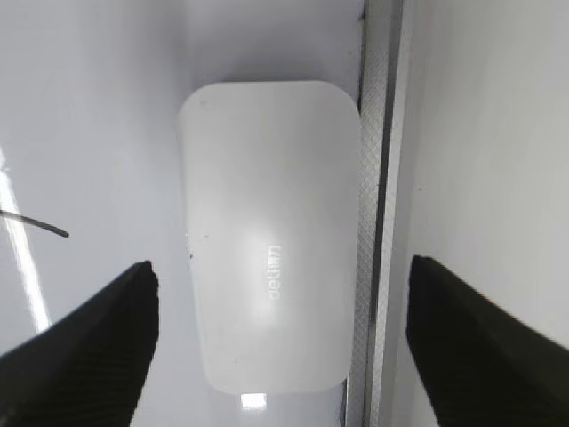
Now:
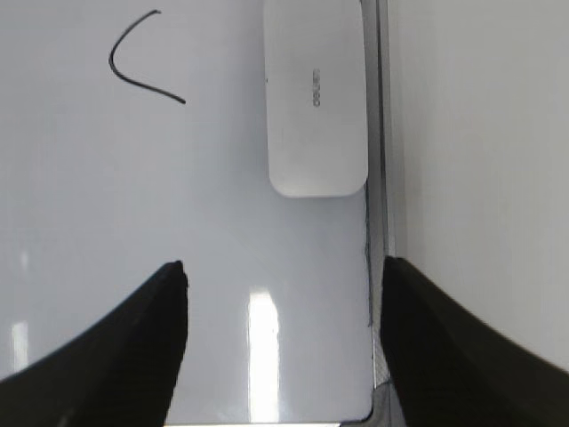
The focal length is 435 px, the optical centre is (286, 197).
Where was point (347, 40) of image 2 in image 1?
[325, 192]
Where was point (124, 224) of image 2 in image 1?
hidden
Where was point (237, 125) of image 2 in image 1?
[157, 268]
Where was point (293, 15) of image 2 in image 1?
[230, 146]
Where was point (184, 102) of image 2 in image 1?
[67, 236]
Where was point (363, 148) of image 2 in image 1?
[345, 344]
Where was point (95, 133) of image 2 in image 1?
out of view
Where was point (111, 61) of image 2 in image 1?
out of view
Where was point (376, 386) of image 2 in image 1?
out of view
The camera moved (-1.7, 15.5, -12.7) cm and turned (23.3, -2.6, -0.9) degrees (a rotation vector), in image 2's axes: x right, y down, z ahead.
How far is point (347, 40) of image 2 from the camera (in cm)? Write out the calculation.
Match in image 1: (325, 192)
Lens distortion: small
Corrected for the turn = (325, 192) rotated by (-23.3, 2.6, 0.9) degrees = (348, 380)
Disparity in y = 380 - 40 = 340 px
Pixels from centre = 380 - 197 = 183 px
Depth = (focal length · move down - pixels from centre · move ahead) / disparity = (435 · 15.5 - 183 · (-12.7)) / 340 = (6742.5 - (-2324.1)) / 340 = 9066.6 / 340 = 26.7 cm
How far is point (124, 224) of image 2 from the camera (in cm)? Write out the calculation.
Match in image 1: hidden, so can't triangulate
Depth ≈ 29.7 cm
